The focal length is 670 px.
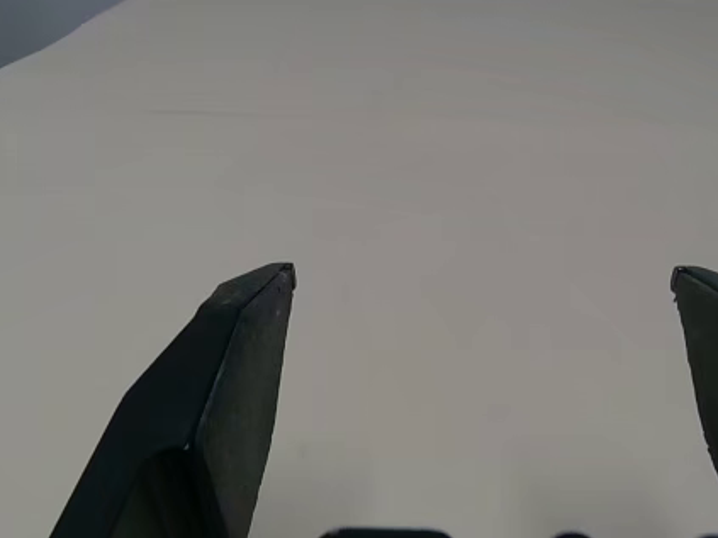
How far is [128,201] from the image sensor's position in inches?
13.57

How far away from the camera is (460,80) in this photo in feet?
1.691

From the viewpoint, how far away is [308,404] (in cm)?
22.6

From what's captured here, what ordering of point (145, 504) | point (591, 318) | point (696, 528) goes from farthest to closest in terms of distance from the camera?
point (591, 318)
point (696, 528)
point (145, 504)

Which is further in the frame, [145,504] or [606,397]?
[606,397]

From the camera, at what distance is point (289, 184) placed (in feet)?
1.186

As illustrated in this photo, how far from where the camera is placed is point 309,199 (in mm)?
348

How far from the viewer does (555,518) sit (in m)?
0.188

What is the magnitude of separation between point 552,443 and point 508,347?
4.7cm

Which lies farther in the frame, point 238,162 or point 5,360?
point 238,162

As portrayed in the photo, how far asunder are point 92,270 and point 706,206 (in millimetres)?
305

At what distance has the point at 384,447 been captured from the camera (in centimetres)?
21.0

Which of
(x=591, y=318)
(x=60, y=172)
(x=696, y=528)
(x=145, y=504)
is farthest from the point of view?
(x=60, y=172)

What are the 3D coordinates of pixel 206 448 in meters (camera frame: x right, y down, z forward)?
(-0.018, 0.021, 0.082)

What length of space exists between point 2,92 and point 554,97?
39.3cm

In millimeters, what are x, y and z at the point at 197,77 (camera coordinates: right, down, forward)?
(-121, -145, 513)

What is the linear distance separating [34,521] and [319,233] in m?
0.166

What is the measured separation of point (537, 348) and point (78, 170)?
26.5 centimetres

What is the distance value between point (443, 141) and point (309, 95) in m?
0.121

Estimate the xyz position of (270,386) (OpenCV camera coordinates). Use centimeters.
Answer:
(-1.4, 1.9, 11.1)

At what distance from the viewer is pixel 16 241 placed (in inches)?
12.25

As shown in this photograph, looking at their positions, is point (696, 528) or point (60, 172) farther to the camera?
point (60, 172)

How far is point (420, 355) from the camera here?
0.245 meters
